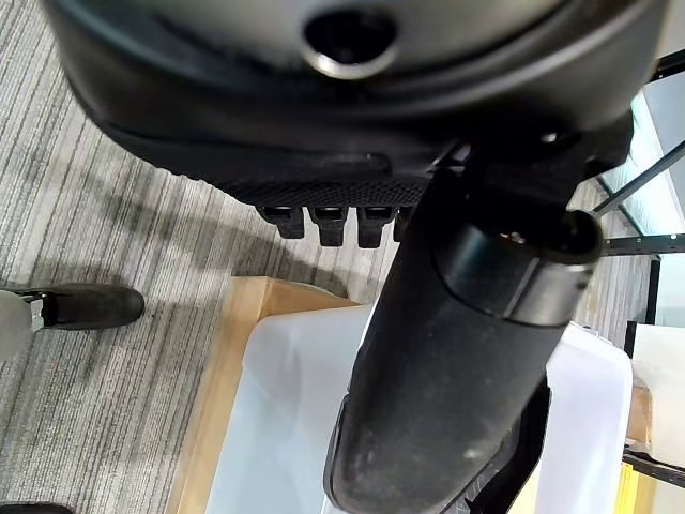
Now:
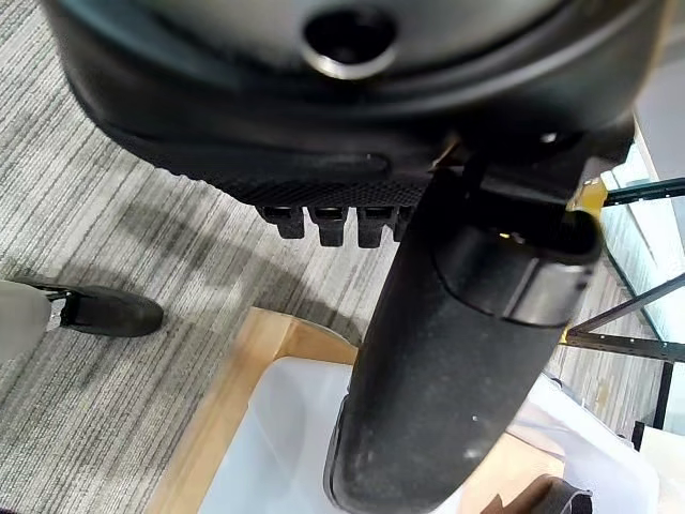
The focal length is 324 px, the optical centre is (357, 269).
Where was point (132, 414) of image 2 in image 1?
[139, 397]
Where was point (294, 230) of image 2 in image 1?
on the gripper
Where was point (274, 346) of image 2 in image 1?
[256, 307]
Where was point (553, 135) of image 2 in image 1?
on the gripper
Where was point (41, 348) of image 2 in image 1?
[33, 352]
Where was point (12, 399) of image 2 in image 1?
[21, 404]
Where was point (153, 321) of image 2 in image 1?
[135, 308]
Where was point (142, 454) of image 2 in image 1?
[159, 430]
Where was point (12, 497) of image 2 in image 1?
[47, 490]
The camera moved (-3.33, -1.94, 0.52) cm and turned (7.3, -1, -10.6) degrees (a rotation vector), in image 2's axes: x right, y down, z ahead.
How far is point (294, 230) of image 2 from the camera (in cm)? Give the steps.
In image 1: it moves with the camera, so can't triangulate
Depth ≈ 16.6 cm
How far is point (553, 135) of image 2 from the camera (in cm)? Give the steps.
In image 1: it moves with the camera, so can't triangulate
Depth ≈ 5.4 cm
